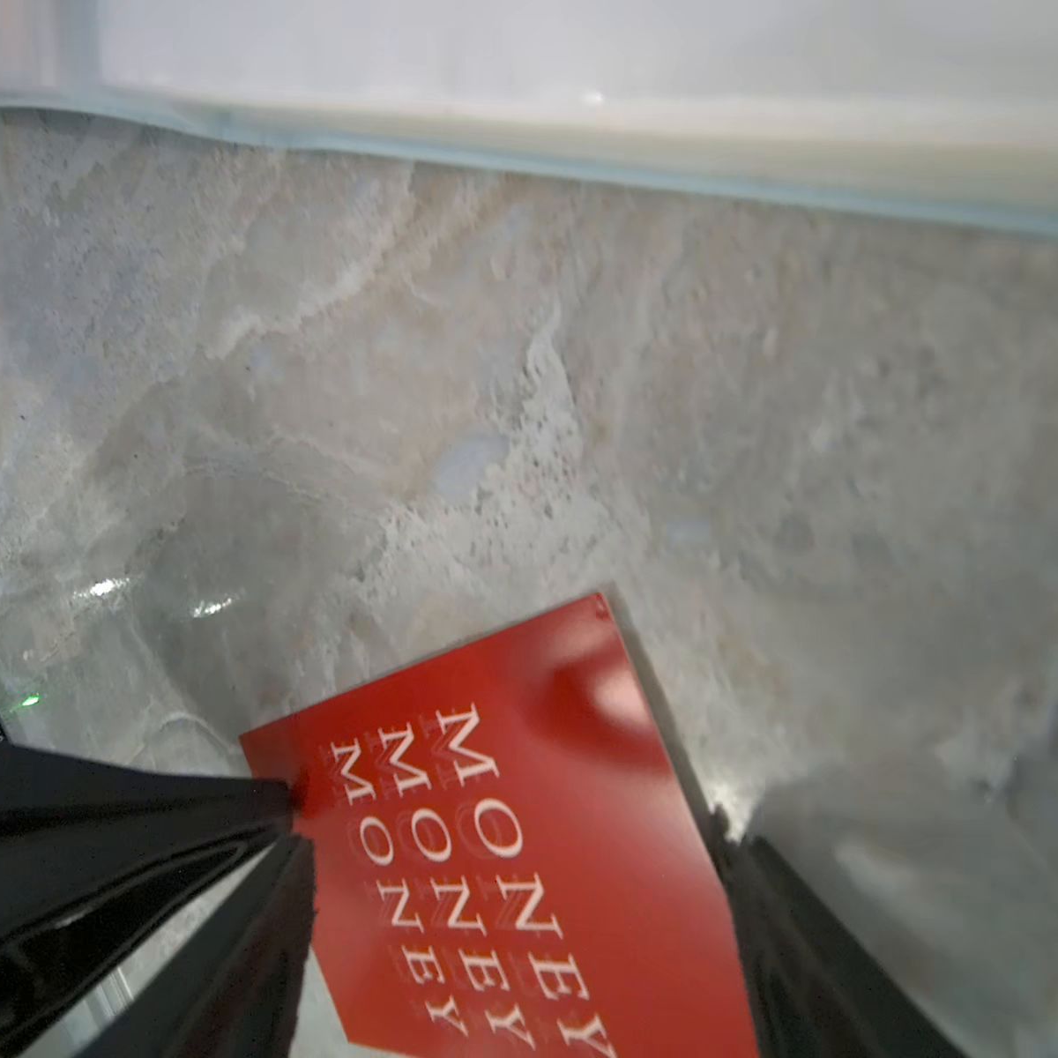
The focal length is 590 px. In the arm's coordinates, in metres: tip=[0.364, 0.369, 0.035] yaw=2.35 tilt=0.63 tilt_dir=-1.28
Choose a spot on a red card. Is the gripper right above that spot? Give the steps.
Red card: pixel (524, 920)
Where the gripper would land: (592, 799)
Offset right in the picture ≈ -0.016 m
Offset up in the picture ≈ -0.033 m
Picture right, in the arm's axes = (cos(yaw), sin(yaw)) = (cos(2.35), sin(2.35)) = (-0.703, 0.711)
Picture up, in the arm's axes = (-sin(yaw), cos(yaw)) = (-0.711, -0.703)
Move = offset right × picture right + offset up × picture up = -0.016 × (-0.703, 0.711) + (-0.033) × (-0.711, -0.703) = (0.035, 0.012) m
Target = tip + move = (0.364, 0.369) + (0.035, 0.012) = (0.399, 0.381) m
Length of the move = √(0.035² + 0.012²) = 0.037 m
Lined up (within 0.02 m)? 0.037 ≥ 0.02, so no
